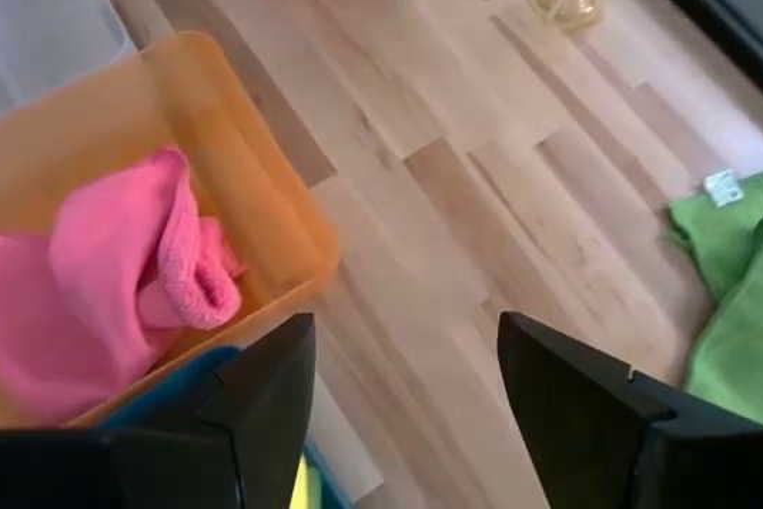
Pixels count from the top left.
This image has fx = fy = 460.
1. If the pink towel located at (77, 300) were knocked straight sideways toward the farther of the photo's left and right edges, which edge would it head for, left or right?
right
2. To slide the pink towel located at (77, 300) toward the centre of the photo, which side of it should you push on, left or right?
left
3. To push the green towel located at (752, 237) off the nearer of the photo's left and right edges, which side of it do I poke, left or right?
left
